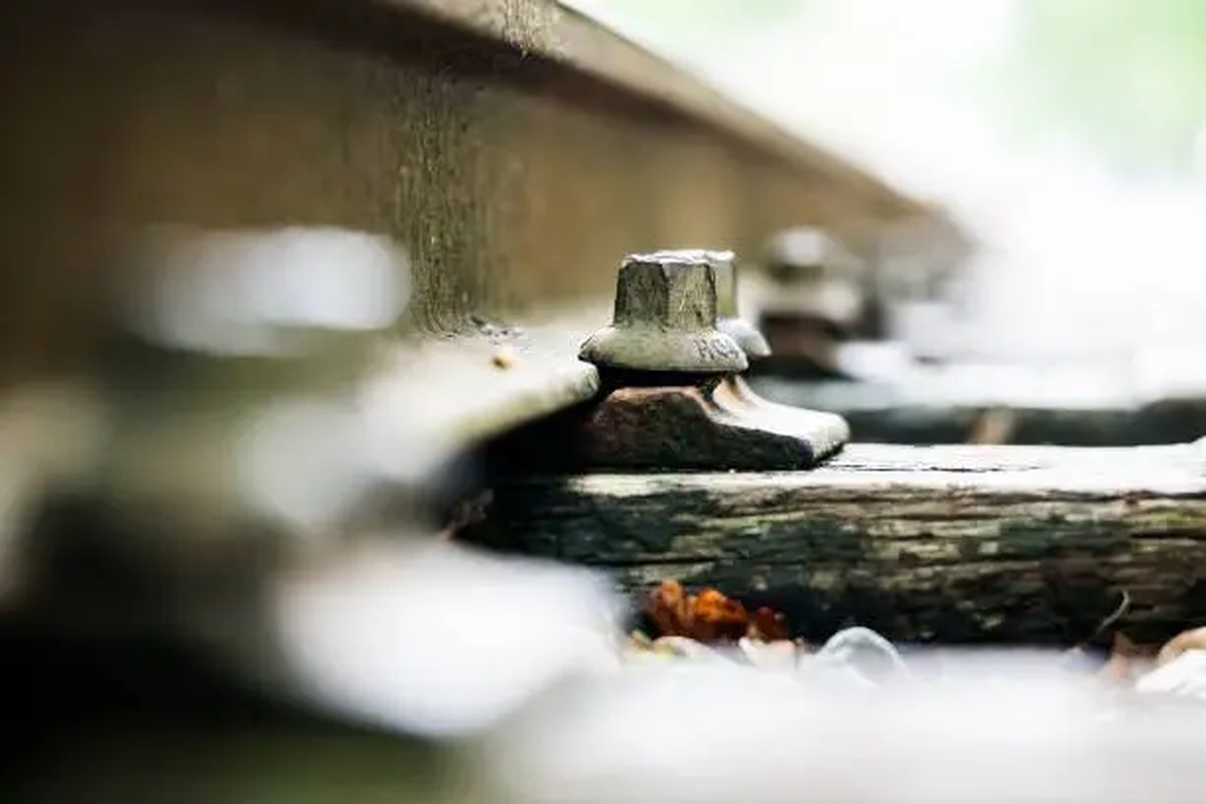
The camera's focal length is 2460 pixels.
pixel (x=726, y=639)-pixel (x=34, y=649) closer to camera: Pixel (x=34, y=649).
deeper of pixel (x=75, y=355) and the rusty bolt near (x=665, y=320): The rusty bolt near (x=665, y=320).
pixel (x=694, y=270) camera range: 35.5in.
